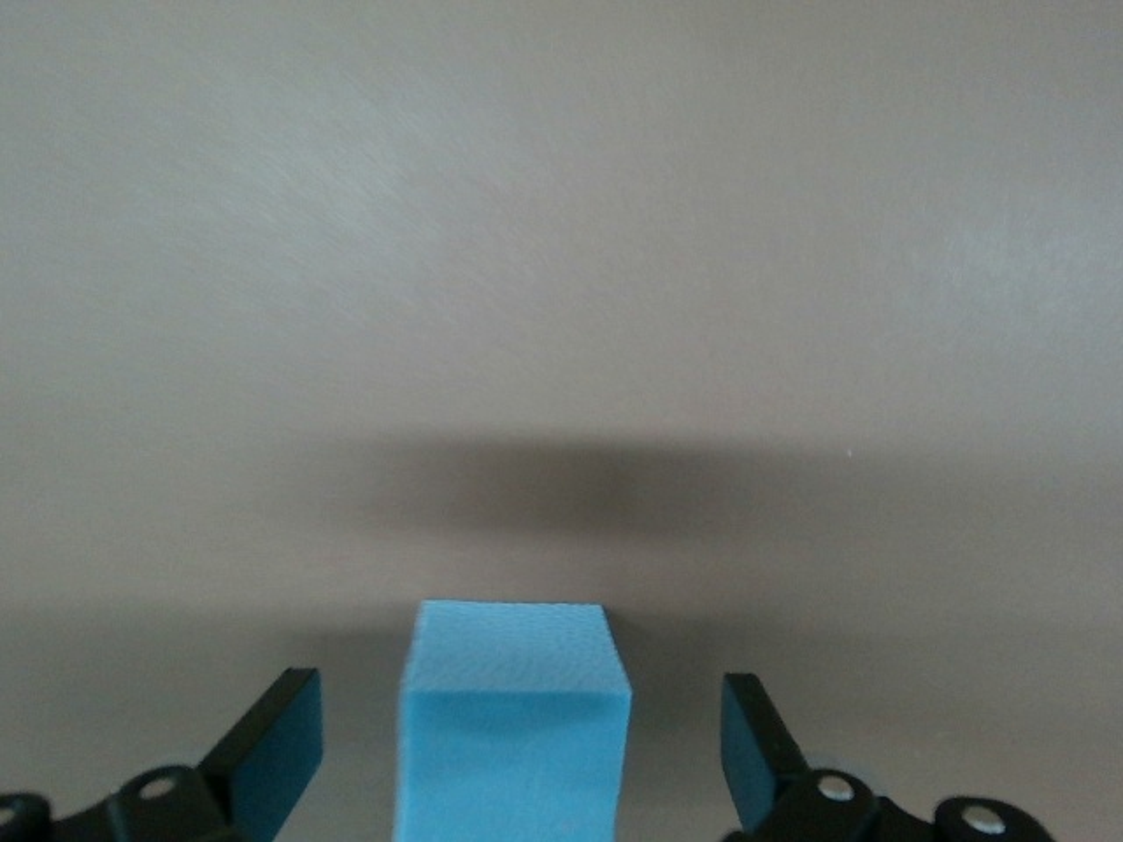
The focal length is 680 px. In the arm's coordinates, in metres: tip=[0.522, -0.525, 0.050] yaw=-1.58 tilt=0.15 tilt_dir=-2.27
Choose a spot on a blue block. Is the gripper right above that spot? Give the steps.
Blue block: at (513, 720)
Going straight down, the gripper lands at: (524, 685)
Offset right in the picture ≈ -0.003 m
Offset up in the picture ≈ -0.004 m
Picture right, in the arm's axes = (cos(yaw), sin(yaw)) = (cos(-1.58), sin(-1.58)) = (-0.009, -1.000)
Picture up, in the arm's axes = (-sin(yaw), cos(yaw)) = (1.000, -0.009)
Move = offset right * picture right + offset up * picture up = -0.003 * (-0.009, -1.000) + (-0.004) * (1.000, -0.009) = (-0.004, 0.003) m
New position = tip + move = (0.522, -0.525) + (-0.004, 0.003) = (0.518, -0.522) m
Distance to move = sqrt((-0.004)^2 + 0.003^2) = 0.005 m
Lined up (within 0.02 m)? 0.005 < 0.02, so yes
